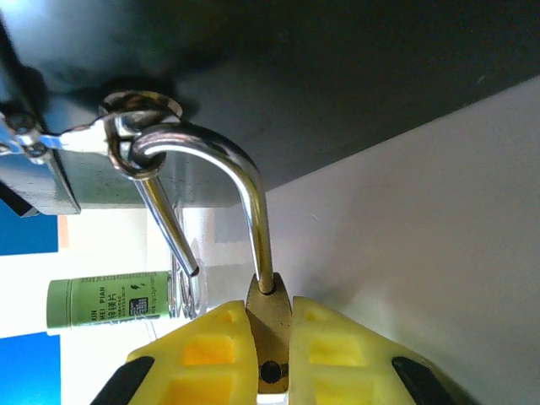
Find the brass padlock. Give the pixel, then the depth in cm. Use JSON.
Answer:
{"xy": [271, 342], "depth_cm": 8.0}

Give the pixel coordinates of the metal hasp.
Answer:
[126,117]

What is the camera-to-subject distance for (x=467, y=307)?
63mm

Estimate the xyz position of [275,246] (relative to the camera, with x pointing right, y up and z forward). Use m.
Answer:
(0.003, -0.018, 0.133)

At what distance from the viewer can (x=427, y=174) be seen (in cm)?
7.0

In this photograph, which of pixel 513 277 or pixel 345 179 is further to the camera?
pixel 345 179

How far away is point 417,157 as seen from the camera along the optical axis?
73 millimetres

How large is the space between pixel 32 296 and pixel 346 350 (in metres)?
0.585

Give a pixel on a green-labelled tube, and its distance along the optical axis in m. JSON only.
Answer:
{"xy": [109, 299], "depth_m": 0.314}

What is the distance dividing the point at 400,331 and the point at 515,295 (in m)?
0.028

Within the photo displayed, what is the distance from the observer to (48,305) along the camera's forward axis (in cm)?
29.7

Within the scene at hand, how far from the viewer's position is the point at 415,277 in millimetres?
73

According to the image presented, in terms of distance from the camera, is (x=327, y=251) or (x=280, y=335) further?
(x=327, y=251)

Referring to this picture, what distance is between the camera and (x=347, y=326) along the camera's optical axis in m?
0.076

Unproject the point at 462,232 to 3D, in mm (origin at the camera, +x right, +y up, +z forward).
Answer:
(37, -6, 63)

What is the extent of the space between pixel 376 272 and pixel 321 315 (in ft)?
0.057

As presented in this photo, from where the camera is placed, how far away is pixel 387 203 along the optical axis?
80 millimetres

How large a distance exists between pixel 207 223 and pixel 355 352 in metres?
0.162

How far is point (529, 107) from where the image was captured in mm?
53

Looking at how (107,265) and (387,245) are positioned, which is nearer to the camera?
(387,245)
